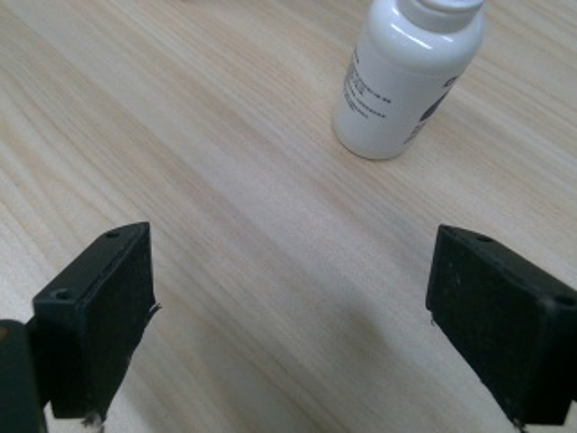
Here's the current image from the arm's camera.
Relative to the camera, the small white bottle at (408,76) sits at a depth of 4.3 inches.
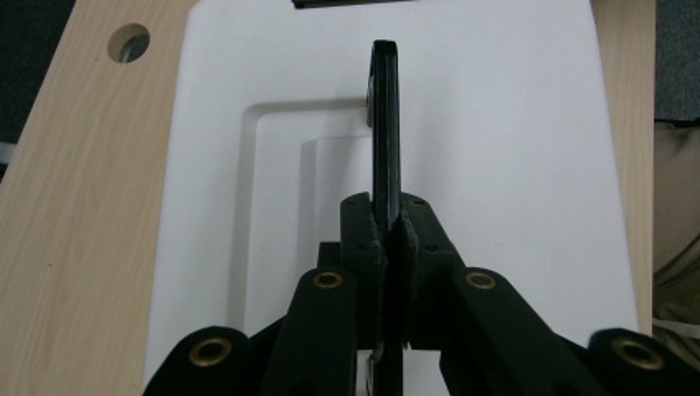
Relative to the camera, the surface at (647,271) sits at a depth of 10.9 inches.
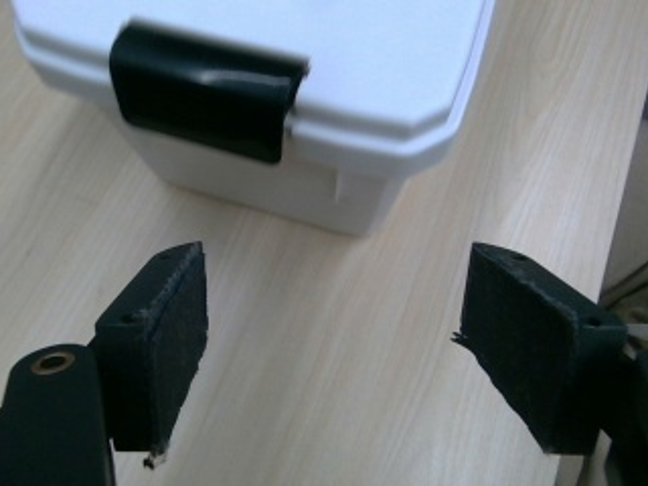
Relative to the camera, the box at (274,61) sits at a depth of 5.8 inches.
